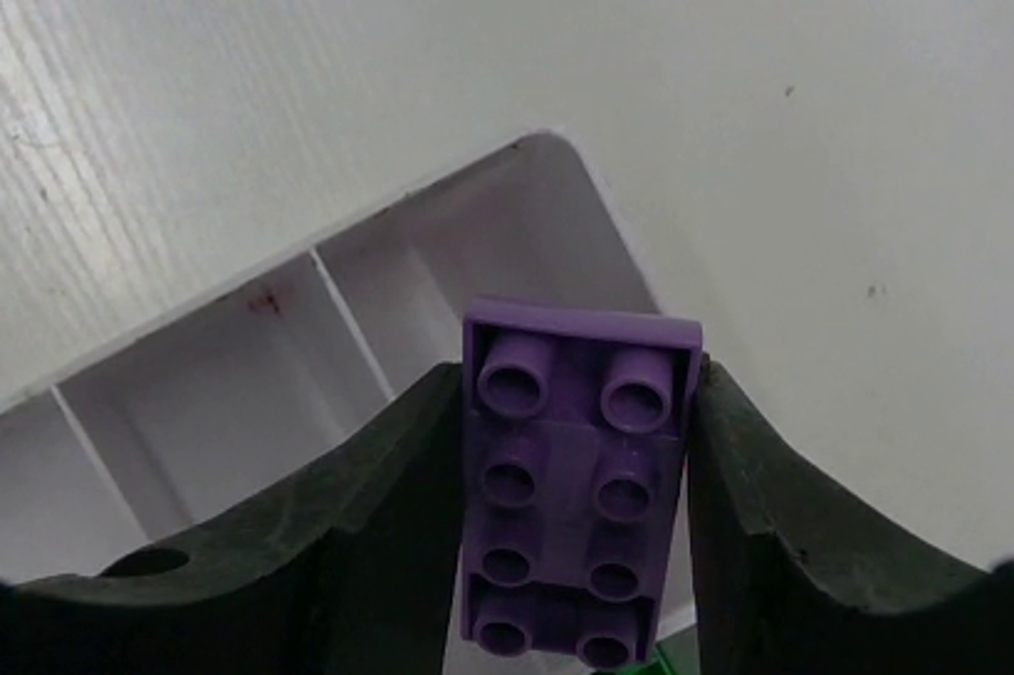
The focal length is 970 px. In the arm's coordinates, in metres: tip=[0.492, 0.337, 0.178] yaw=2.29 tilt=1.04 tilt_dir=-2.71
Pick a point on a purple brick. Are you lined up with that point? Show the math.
Purple brick: pixel (577, 391)
Spot straight below the gripper: (574, 384)
Gap right in the picture: about -0.003 m
Gap up in the picture: about -0.001 m
Picture right, in the arm's axes = (cos(yaw), sin(yaw)) = (cos(2.29), sin(2.29)) = (-0.659, 0.752)
Picture up, in the arm's axes = (-sin(yaw), cos(yaw)) = (-0.752, -0.659)
Move = gap right * picture right + gap up * picture up = -0.003 * (-0.659, 0.752) + (-0.001) * (-0.752, -0.659) = (0.003, -0.002) m
New position = tip + move = (0.492, 0.337) + (0.003, -0.002) = (0.495, 0.335) m
Length of the move = sqrt(0.003^2 + (-0.002)^2) = 0.004 m
Lined up (within 0.02 m)? 0.004 < 0.02, so yes
